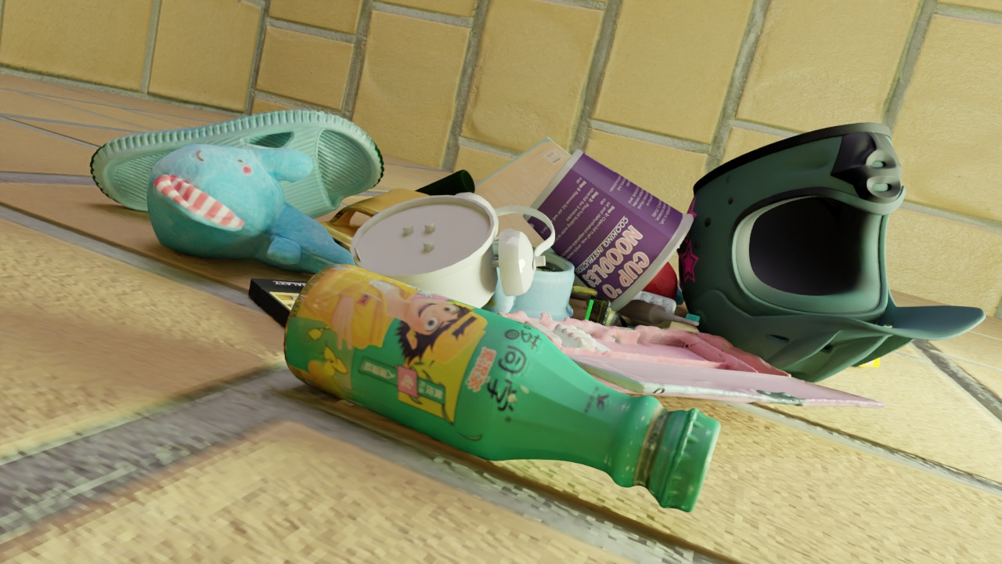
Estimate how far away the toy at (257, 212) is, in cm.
59.4
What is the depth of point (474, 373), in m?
0.314
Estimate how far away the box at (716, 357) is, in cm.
51.7
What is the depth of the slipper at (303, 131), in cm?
69.9
